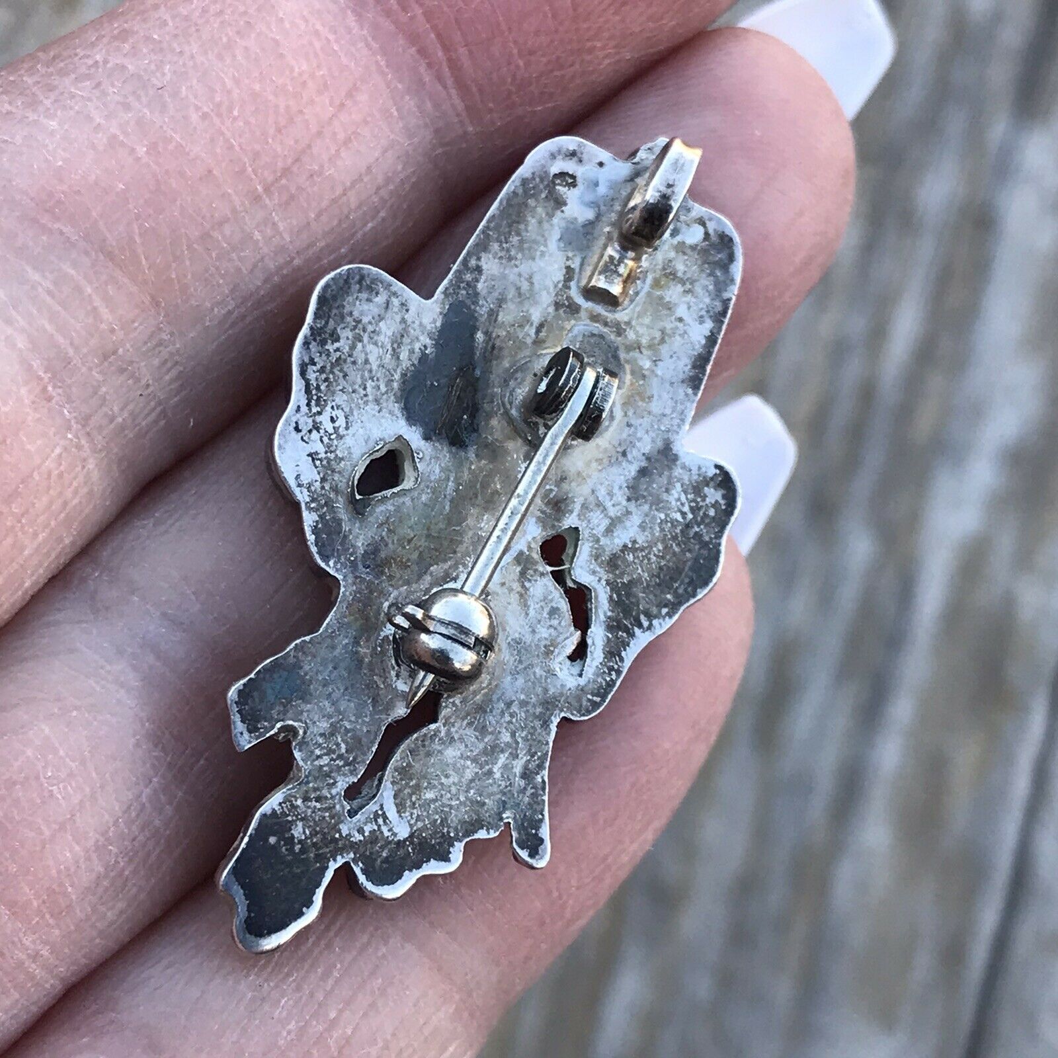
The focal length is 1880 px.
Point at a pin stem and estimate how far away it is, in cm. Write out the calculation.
Location: (516, 509)
Opposite edges: (407, 706), (595, 369)
Size in pixels = √((595 - 407)² + (706 - 369)²) = 386 px
Real size ≈ 2.0 cm
Depth = focal length · real size / size in pixels = 1880 · 2.0 / 386 = 9.7 cm
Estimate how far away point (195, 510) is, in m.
0.104
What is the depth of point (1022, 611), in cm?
13.0
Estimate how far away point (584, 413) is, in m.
0.098
